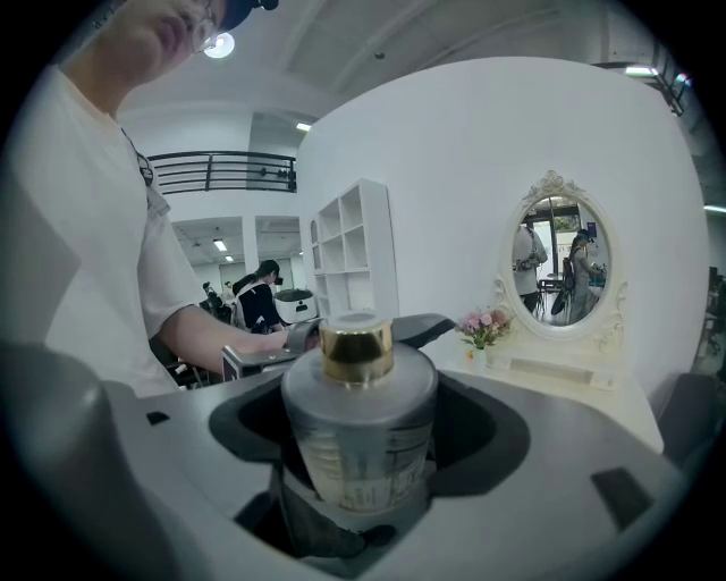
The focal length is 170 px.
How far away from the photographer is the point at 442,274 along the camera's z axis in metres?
0.934

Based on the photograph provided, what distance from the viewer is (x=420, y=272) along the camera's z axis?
1.068 metres

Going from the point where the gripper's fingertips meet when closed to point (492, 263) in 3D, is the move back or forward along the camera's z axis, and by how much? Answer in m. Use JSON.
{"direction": "forward", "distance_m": 0.587}

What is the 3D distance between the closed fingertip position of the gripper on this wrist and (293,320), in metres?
2.209

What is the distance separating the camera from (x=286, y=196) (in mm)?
2755

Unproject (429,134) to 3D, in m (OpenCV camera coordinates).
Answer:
(0.403, -0.933, 0.789)

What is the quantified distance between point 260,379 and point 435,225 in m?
1.052

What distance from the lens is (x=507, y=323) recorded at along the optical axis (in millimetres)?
542

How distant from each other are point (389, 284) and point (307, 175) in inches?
92.17

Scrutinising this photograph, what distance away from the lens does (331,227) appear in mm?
1592

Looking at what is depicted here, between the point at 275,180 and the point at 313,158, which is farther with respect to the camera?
the point at 275,180

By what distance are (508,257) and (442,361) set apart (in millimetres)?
702

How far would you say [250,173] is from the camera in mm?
2425

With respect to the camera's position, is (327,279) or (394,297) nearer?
(394,297)

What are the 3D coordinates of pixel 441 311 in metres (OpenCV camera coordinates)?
(0.475, 0.139, 0.971)

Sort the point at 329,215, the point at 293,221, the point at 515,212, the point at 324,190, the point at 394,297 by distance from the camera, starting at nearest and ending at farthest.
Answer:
1. the point at 515,212
2. the point at 394,297
3. the point at 329,215
4. the point at 324,190
5. the point at 293,221

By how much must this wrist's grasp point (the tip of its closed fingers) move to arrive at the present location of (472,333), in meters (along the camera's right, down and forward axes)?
(0.445, 0.125, 0.498)

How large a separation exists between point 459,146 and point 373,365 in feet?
3.637

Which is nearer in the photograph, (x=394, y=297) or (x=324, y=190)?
(x=394, y=297)

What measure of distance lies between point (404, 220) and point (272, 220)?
112.28 inches

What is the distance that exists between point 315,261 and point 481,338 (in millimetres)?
1603

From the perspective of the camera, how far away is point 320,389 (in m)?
0.078

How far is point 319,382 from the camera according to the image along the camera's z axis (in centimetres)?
8.1

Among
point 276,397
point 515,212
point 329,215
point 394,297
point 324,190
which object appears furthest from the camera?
point 324,190

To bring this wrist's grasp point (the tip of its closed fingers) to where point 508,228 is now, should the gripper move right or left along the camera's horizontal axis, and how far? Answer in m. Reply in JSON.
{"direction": "right", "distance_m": 0.641}

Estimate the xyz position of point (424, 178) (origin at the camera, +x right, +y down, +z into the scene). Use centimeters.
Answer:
(37.7, -66.7, 90.3)

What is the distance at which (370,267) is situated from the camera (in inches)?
43.64
